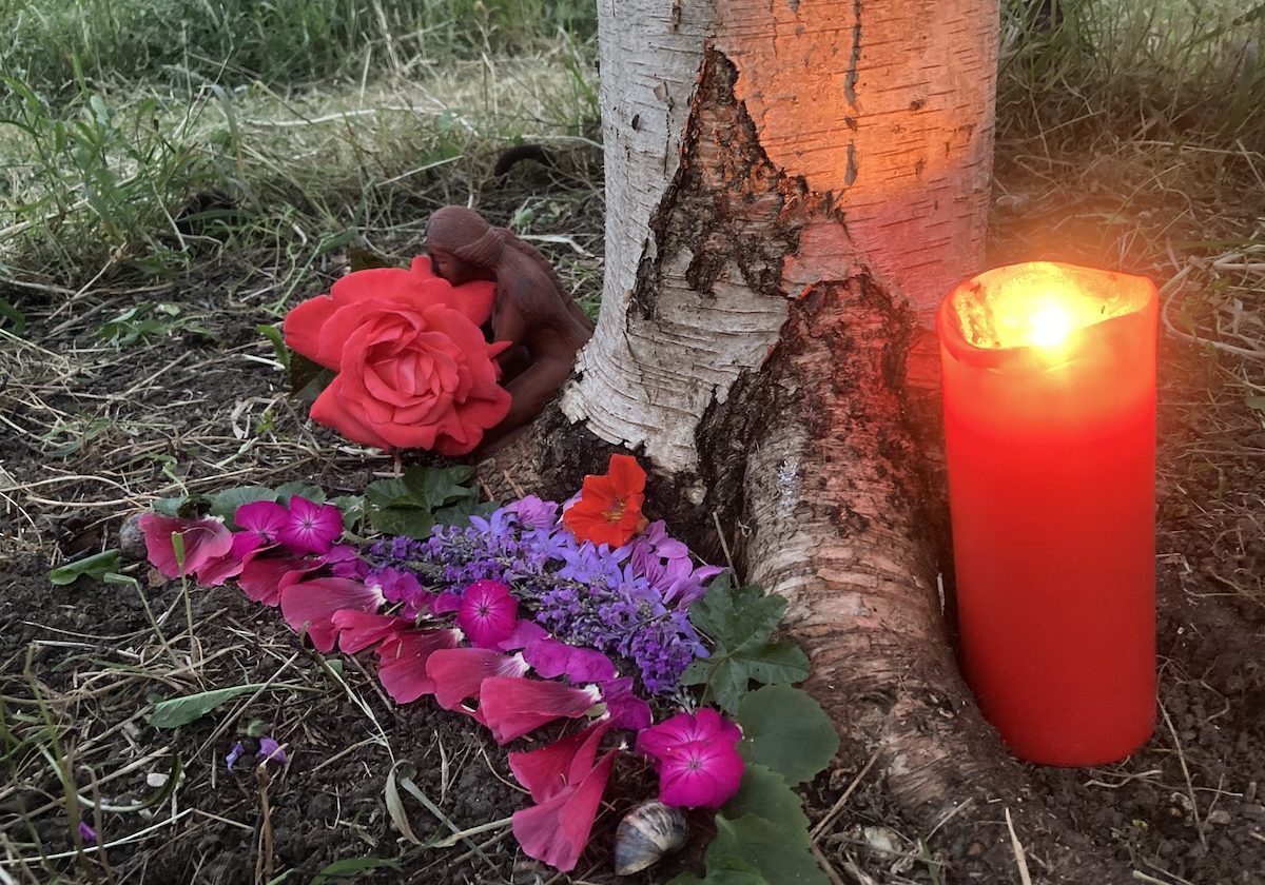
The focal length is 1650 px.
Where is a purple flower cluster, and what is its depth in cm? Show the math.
Pixel: (564, 582)
Opposite edges: (374, 544), (685, 614)
Span in pixels = sqrt((685 - 374)^2 + (614 - 544)^2) = 319 px
Physical span ≈ 12.0 cm
Depth = focal length * physical span / span in pixels = 1650 * 12.0 / 319 = 62.1 cm
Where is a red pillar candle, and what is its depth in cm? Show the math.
Pixel: (1054, 505)
Opposite edges: (1043, 261), (1069, 763)
Span in pixels = sqrt((1069 - 1043)^2 + (763 - 261)^2) = 503 px
Physical span ≈ 16.2 cm
Depth = focal length * physical span / span in pixels = 1650 * 16.2 / 503 = 53.1 cm
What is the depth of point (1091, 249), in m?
0.813
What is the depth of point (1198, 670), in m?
0.594
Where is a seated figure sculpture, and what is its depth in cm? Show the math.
Pixel: (512, 310)
Opposite edges: (462, 207), (548, 404)
Span in pixels = sqrt((548 - 462)^2 + (404 - 207)^2) = 215 px
Physical span ≈ 9.3 cm
Depth = focal length * physical span / span in pixels = 1650 * 9.3 / 215 = 71.4 cm
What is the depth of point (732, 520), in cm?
63.8
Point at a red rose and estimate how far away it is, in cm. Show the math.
Pixel: (404, 359)
Opposite edges: (303, 303), (502, 415)
Span in pixels = sqrt((502 - 303)^2 + (415 - 303)^2) = 228 px
Physical span ≈ 9.3 cm
Depth = focal length * physical span / span in pixels = 1650 * 9.3 / 228 = 67.3 cm
